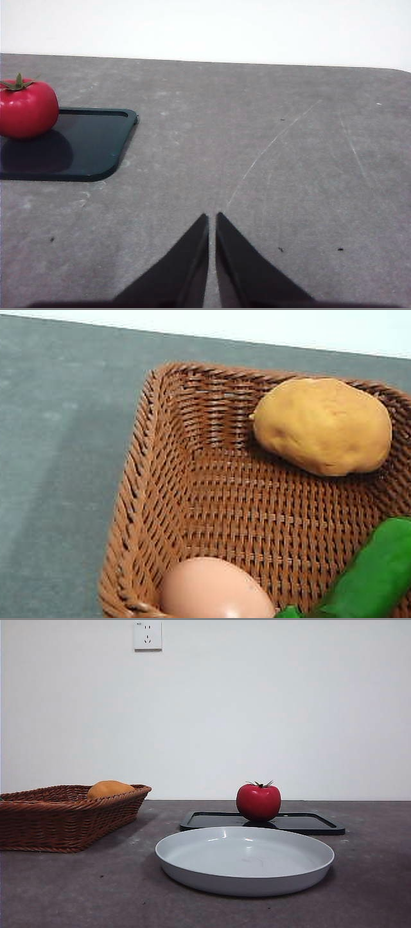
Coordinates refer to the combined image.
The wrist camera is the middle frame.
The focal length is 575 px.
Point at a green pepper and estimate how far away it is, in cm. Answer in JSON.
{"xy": [368, 577], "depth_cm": 27.7}
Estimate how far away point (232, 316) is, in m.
0.69
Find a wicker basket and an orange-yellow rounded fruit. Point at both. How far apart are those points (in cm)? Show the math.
Wicker basket: pixel (156, 450), depth ≈ 32.7 cm
Orange-yellow rounded fruit: pixel (321, 427), depth ≈ 37.1 cm
Offset in the image plane ≈ 10.8 cm
Depth offset = 37.1 - 32.7 = 4.4 cm
Straight-line distance = √(offset in the image plane² + depth offset²) = √(10.8² + 4.4²) = 11.7 cm
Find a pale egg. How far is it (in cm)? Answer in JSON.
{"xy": [218, 599], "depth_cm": 24.0}
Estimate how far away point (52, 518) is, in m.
0.35
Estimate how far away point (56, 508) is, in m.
0.36
